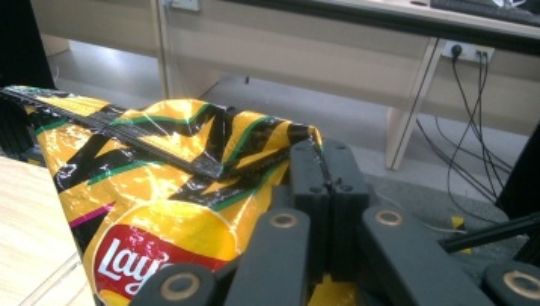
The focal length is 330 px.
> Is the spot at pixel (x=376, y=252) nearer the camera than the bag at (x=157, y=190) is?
Yes
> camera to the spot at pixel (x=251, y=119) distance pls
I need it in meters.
Its depth is about 0.16 meters.
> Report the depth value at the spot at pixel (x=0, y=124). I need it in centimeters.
130 centimeters or so.
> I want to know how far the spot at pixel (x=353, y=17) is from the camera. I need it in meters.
That's 0.81 meters.
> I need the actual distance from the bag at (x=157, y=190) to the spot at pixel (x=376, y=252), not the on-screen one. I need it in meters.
~0.11 meters
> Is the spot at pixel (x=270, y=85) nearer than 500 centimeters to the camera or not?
Yes
